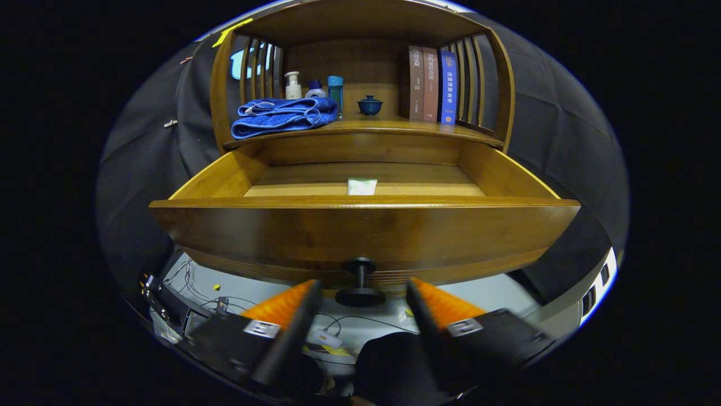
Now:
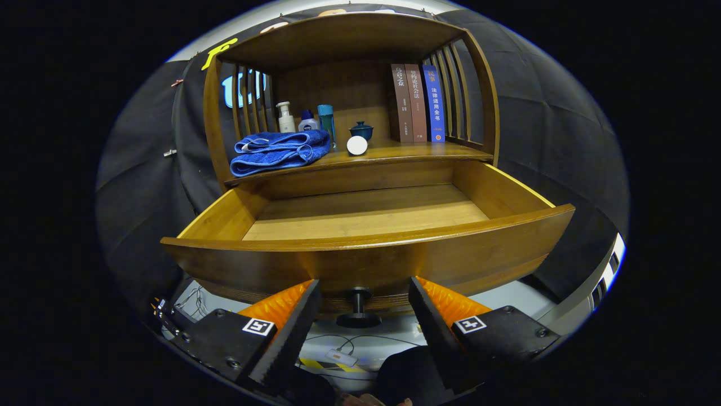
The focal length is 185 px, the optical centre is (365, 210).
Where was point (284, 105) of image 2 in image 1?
[293, 74]
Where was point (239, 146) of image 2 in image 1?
[242, 110]
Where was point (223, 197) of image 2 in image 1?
[221, 159]
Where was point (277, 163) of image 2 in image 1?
[281, 126]
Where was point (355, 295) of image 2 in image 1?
[359, 267]
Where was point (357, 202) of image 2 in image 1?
[360, 173]
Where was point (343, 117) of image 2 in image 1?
[353, 90]
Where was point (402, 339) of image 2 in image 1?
[388, 322]
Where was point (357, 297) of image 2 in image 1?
[361, 270]
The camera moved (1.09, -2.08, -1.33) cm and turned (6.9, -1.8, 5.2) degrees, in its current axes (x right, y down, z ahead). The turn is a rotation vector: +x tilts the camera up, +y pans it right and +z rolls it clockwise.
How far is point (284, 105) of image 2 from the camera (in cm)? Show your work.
Same point in image 1: (293, 74)
Lens distortion: too large to triangulate
Depth by eye: about 39.2 cm
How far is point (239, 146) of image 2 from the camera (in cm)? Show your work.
Same point in image 1: (242, 110)
Lens distortion: too large to triangulate
Depth by eye: about 28.0 cm
